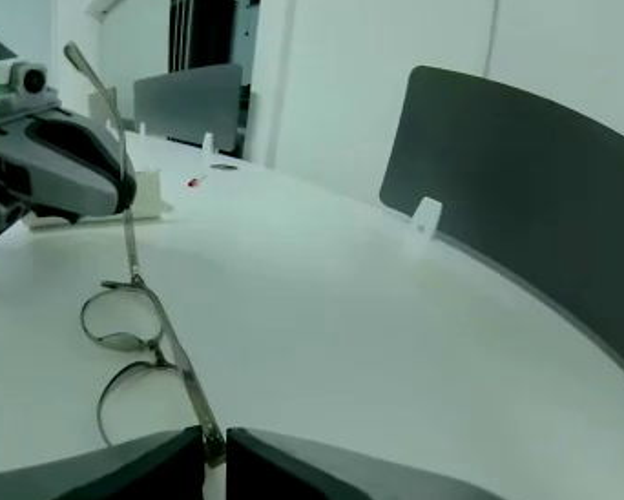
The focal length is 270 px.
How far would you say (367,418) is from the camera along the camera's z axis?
0.485ft

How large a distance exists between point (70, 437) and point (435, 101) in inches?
22.67

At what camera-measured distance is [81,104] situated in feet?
5.782

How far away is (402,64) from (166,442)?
714mm

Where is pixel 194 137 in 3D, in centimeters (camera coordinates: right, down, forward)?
(-37.5, -39.7, 86.5)

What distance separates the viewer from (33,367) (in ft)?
0.304

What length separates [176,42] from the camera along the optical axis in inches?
47.83

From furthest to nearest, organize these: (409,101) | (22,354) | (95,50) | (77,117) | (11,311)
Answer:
1. (95,50)
2. (409,101)
3. (77,117)
4. (11,311)
5. (22,354)

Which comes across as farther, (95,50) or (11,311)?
(95,50)

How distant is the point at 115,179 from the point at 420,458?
0.243m

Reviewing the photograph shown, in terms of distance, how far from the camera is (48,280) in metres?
0.154

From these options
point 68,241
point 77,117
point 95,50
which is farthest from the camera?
point 95,50

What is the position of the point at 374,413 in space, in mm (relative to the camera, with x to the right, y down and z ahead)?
(42, 94, 153)

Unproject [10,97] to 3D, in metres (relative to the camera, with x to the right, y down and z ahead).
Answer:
(-0.187, -0.118, 0.105)

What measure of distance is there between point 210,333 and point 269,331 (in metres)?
0.041

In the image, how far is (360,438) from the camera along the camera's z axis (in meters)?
0.135

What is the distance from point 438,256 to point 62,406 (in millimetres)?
464

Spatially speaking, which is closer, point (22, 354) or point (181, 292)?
point (22, 354)

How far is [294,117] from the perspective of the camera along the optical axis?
74.3cm

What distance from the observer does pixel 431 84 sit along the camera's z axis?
0.433 m

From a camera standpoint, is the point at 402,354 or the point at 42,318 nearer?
the point at 42,318

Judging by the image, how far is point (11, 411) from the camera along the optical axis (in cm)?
6.7

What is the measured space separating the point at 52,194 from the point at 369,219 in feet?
1.481
